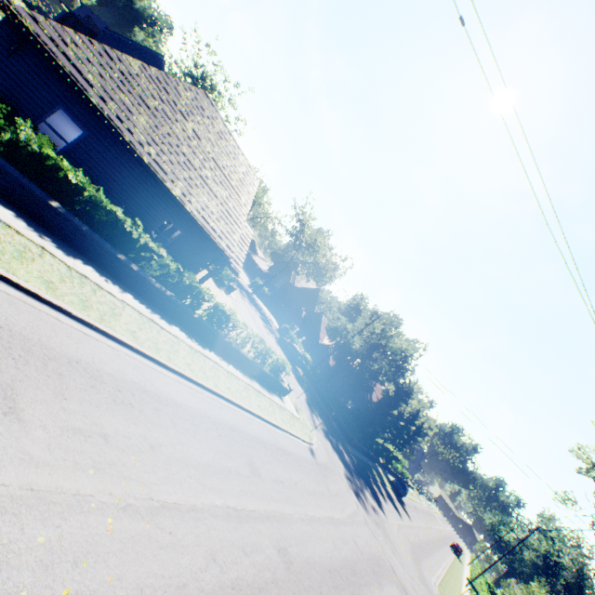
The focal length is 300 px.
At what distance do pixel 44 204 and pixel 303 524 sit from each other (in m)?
13.7

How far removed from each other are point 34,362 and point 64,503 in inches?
108

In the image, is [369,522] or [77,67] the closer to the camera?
[77,67]

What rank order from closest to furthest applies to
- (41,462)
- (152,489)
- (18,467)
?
(18,467)
(41,462)
(152,489)

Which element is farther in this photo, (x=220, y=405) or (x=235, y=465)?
(x=220, y=405)

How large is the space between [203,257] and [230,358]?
5.60 m

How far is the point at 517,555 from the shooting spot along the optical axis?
72875 millimetres

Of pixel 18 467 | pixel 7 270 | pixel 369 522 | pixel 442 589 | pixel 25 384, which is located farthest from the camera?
pixel 442 589

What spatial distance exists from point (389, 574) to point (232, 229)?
19990 mm

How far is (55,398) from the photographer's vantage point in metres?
5.66

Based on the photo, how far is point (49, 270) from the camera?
7.90 metres

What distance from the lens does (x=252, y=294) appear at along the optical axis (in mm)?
49719

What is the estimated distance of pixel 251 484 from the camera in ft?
31.7

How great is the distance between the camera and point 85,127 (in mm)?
10570

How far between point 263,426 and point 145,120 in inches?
557

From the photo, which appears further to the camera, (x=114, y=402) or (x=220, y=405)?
(x=220, y=405)

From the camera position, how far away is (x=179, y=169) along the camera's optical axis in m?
13.3

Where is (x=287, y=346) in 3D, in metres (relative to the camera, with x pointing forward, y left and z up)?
(37.19, 1.22, -6.10)

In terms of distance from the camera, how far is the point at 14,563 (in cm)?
368

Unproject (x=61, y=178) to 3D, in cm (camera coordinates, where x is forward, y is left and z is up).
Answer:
(927, 734, 372)

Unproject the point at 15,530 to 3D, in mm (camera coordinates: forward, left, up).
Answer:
(3895, 3694, -3049)

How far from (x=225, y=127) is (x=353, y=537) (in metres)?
22.6

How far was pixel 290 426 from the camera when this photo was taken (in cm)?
1755
